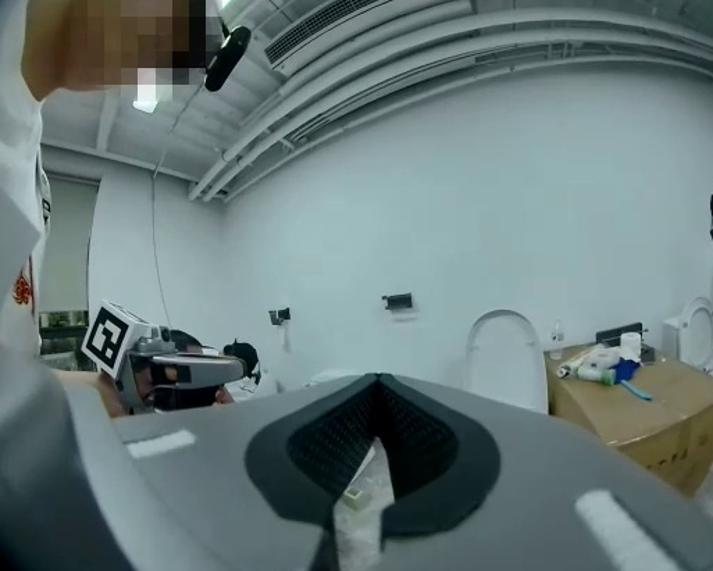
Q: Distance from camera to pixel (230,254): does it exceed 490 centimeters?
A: no
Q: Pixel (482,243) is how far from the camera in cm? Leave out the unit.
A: 104.7
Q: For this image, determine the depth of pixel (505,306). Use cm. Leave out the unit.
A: 99.1
